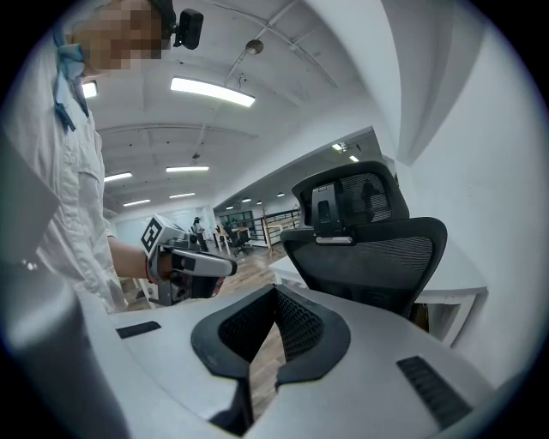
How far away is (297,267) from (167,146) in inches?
165.91

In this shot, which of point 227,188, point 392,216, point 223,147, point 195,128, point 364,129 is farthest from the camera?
point 227,188

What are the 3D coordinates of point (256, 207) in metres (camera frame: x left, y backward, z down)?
(0.752, -4.957, -0.437)

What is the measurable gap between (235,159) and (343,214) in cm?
439.4

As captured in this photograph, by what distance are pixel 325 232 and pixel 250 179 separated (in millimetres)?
3702

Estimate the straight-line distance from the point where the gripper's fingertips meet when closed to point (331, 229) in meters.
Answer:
0.235

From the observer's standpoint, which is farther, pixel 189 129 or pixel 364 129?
pixel 189 129

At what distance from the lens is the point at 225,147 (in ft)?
11.398

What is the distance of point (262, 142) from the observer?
3114 millimetres

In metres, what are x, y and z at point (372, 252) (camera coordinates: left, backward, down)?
(-0.243, -0.274, 0.083)

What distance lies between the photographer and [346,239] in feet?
0.918

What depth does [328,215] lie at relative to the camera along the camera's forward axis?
11.55 inches

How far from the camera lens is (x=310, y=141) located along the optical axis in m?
2.297

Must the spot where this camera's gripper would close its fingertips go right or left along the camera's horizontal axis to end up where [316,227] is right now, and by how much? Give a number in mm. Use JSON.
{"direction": "right", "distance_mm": 110}

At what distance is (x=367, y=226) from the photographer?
258 mm

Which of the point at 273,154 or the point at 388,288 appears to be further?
the point at 273,154

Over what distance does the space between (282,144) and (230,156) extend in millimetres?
2108

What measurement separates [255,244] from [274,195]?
193.8cm

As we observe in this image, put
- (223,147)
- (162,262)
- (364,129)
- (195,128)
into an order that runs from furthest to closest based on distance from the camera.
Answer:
(223,147) → (195,128) → (364,129) → (162,262)

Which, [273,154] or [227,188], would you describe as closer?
[273,154]

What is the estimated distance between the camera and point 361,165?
247 mm

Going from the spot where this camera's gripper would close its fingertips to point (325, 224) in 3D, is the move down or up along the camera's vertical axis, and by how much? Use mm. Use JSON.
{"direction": "up", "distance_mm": 41}

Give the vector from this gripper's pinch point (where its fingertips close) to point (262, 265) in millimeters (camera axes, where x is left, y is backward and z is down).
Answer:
(299, -2745, 1004)

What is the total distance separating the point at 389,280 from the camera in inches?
10.46

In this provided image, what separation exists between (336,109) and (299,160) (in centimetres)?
126.6

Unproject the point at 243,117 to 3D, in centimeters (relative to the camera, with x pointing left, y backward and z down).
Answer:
(73.2, -245.4, -230.3)

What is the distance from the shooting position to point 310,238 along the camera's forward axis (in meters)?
0.400
